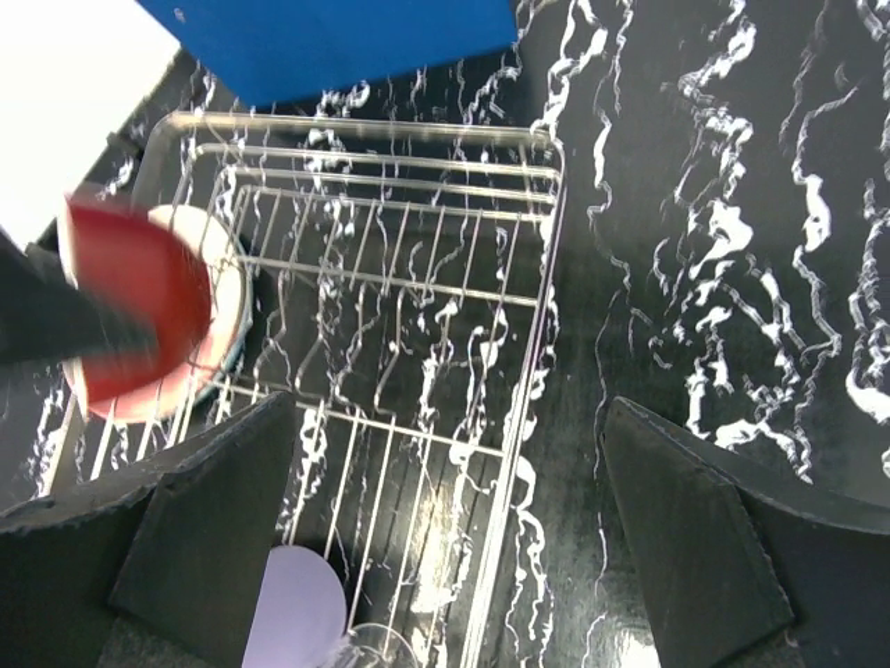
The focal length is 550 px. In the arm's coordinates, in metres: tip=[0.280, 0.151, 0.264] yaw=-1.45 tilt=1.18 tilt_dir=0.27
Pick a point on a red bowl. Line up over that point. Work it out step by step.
Red bowl: pixel (121, 258)
Going straight down, the gripper lands at: (571, 464)
Gap right in the picture ≈ -0.160 m
Gap up in the picture ≈ 0.080 m
Picture right, in the arm's axes = (cos(yaw), sin(yaw)) = (cos(-1.45), sin(-1.45)) = (0.121, -0.993)
Picture up, in the arm's axes = (-sin(yaw), cos(yaw)) = (0.993, 0.121)
Move = gap right × picture right + gap up × picture up = -0.160 × (0.121, -0.993) + 0.080 × (0.993, 0.121) = (0.060, 0.169) m
Target = tip + move = (0.280, 0.151) + (0.060, 0.169) = (0.340, 0.320) m
Length of the move = √(0.060² + 0.169²) = 0.179 m
Lined up already (within 0.02 m)? 0.179 ≥ 0.02, so no
